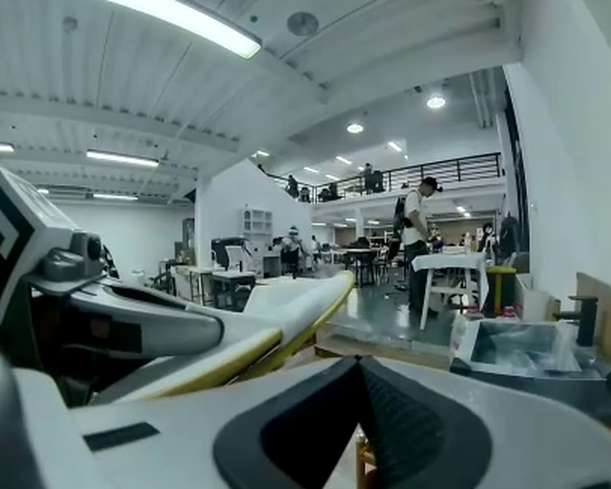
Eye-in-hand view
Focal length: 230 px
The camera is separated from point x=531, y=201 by 164 centimetres.
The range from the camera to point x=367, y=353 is 183 centimetres.
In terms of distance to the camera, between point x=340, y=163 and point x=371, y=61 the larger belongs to point x=340, y=163.
